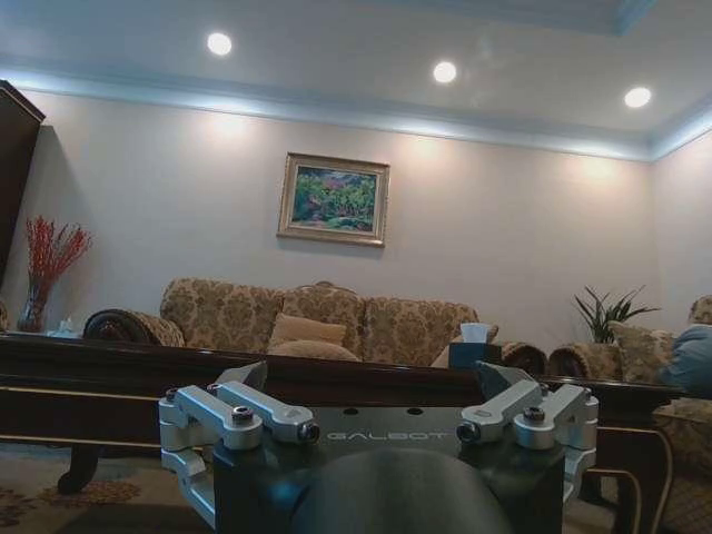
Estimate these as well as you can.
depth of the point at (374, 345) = 272 centimeters.
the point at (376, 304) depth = 285 centimeters.
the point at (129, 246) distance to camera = 302 centimeters.
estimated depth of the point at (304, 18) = 266 centimeters.
